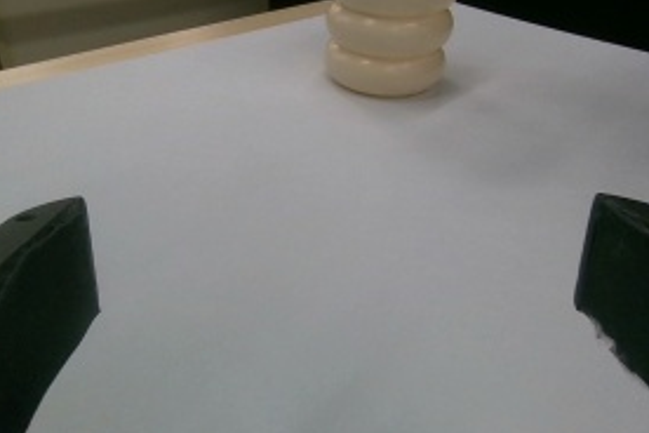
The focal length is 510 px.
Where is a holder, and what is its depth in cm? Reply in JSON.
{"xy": [393, 20], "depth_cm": 38.0}
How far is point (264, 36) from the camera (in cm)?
53.9
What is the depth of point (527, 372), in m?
0.204
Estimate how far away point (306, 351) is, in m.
0.211
